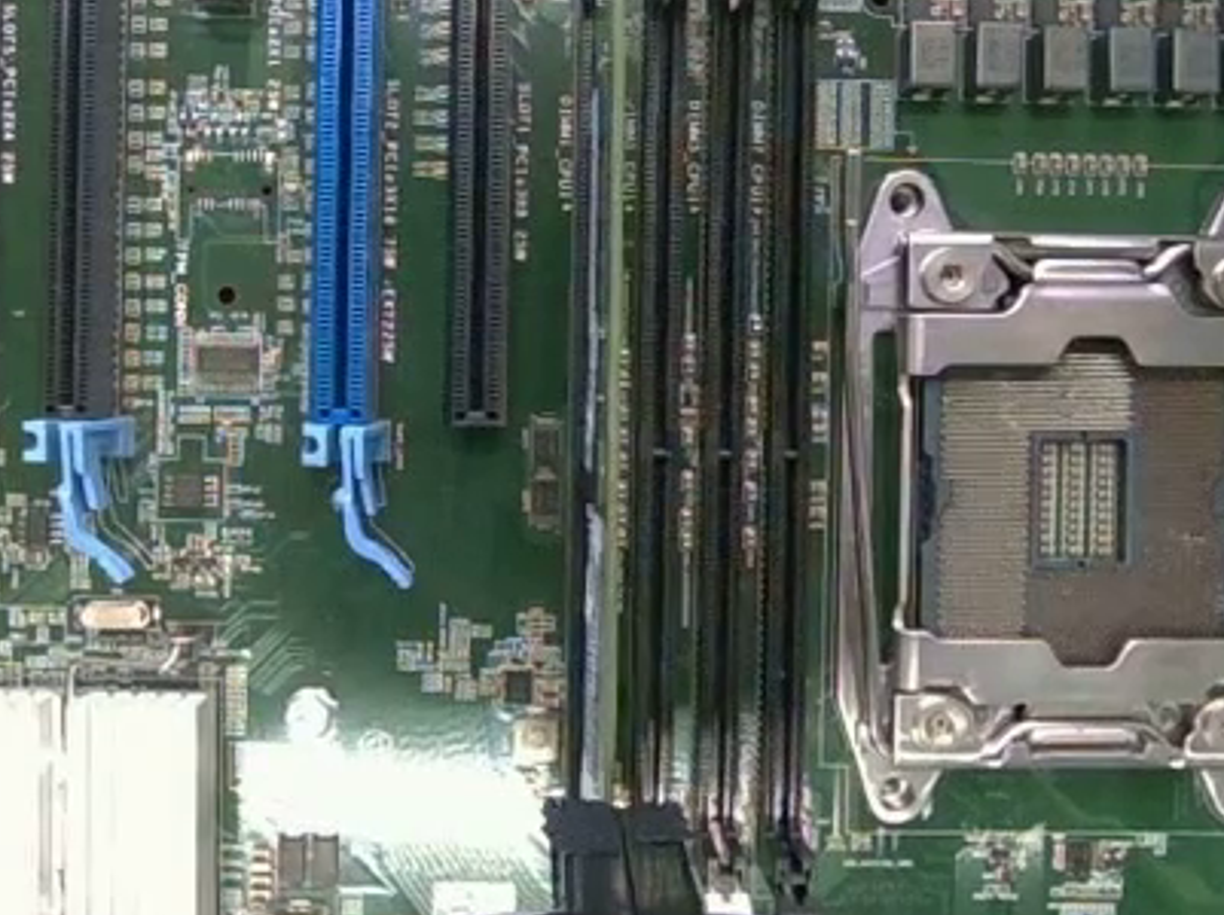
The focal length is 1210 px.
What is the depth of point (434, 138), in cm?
19.0
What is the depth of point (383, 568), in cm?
19.0
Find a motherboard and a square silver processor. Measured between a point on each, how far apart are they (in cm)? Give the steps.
Motherboard: pixel (395, 251), depth ≈ 19.0 cm
Square silver processor: pixel (1088, 443), depth ≈ 18.9 cm
Offset across the image ≈ 11.4 cm
Depth offset = 19.0 − 18.9 = 0.1 cm
Total distance = √(offset across the image² + depth offset²) = √(11.4² + 0.1²) = 11.4 cm
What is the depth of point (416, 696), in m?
0.190
